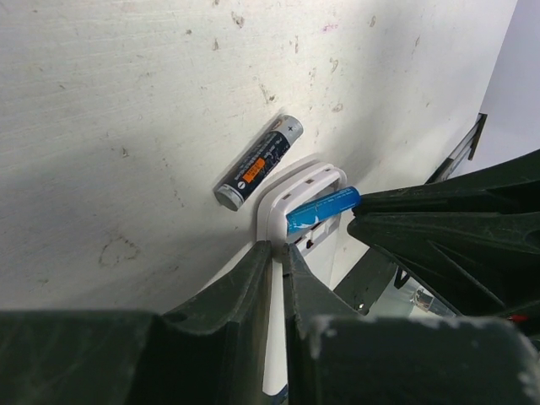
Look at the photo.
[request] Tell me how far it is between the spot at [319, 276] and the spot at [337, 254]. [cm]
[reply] That's roughly 6.7 centimetres.
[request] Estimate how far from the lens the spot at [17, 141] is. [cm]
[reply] Somewhere near 7.4 centimetres.
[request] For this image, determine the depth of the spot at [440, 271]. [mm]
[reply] Close to 177 millimetres.
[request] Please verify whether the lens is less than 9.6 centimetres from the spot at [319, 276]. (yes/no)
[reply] no
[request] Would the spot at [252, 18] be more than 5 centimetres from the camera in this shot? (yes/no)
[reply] yes
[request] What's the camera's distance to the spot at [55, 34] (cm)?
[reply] Estimated at 7.3 centimetres.
